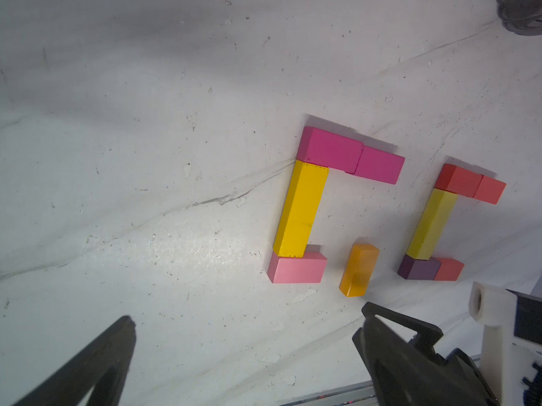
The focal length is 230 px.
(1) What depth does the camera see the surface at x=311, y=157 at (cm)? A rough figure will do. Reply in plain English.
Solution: That's 20 cm.
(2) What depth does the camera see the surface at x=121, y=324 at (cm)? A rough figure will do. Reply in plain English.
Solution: That's 8 cm.
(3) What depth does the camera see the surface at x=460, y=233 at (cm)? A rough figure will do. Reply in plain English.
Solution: That's 36 cm.
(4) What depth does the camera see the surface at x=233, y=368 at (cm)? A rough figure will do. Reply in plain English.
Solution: That's 27 cm.
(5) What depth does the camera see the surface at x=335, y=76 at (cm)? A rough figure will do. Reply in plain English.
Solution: That's 20 cm.
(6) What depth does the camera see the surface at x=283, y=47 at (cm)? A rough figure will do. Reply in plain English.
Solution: That's 18 cm.
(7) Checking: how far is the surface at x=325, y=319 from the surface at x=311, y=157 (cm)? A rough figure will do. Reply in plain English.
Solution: Around 21 cm.
